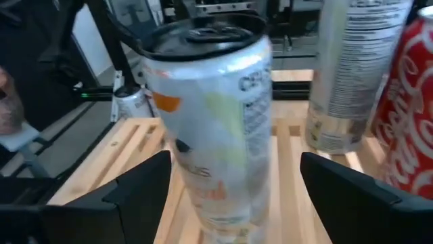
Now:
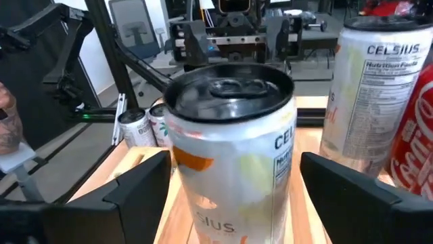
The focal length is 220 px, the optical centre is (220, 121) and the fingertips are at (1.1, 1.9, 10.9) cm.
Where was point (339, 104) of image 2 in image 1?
[323, 62]
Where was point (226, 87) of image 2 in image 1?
[202, 34]
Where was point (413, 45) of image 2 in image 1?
out of view
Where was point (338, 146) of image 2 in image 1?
[323, 106]
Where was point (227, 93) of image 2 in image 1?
[201, 38]
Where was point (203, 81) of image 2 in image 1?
[181, 31]
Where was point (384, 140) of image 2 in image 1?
[367, 98]
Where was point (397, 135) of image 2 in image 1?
[380, 93]
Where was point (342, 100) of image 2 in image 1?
[326, 58]
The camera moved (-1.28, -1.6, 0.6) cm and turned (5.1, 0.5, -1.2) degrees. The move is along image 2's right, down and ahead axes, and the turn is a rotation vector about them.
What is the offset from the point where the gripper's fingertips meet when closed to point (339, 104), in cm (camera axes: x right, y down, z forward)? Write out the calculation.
Match in image 1: (323, 62)
Lens distortion: small
With the camera's turn undone = (323, 62) rotated by (-5.1, -0.5, 1.2) degrees = (320, 85)
Disparity in x = 320 - 339 = -19 px
Pixels from centre = 320 - 220 = 100 px
Depth = (focal length * move right - pixels from centre * move ahead) / disparity = (220 * (-1.28) - 100 * 0.6) / (-19) = (-281.6 - 60) / (-19) = -341.6 / (-19) = 18.0 cm
Right of the camera = (x - centre x) * depth / focal length = (339 - 220) * 18.0 / 220 = 9.7 cm
Down from the camera = (y - centre y) * depth / focal length = (104 - 121) * 18.0 / 220 = -1.4 cm
From the fingertips = (right, down, depth) - fingertips = (9.7, -1.4, 18.0) - (1.1, 1.9, 10.9) = (8.6, -3.3, 7.1) cm
Is that point where the fingertips would close? no
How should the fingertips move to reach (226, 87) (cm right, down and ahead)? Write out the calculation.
Match in image 1: (202, 34)
Lens distortion: small
With the camera's turn undone = (202, 34) rotated by (-5.1, -0.5, 1.2) degrees = (202, 56)
Disparity in y = 56 - 87 = -31 px
Pixels from centre = 56 - 121 = -65 px
Depth = (focal length * move down - pixels from centre * move ahead) / disparity = (220 * (-1.6) - (-65) * 0.6) / (-31) = (-352 - (-39)) / (-31) = -313 / (-31) = 10.1 cm
Right of the camera = (x - centre x) * depth / focal length = (226 - 220) * 10.1 / 220 = 0.3 cm
Down from the camera = (y - centre y) * depth / focal length = (87 - 121) * 10.1 / 220 = -1.6 cm
From the fingertips = (right, down, depth) - fingertips = (0.3, -1.6, 10.1) - (1.1, 1.9, 10.9) = (-0.8, -3.5, -0.8) cm
Is that point where the fingertips would close? no
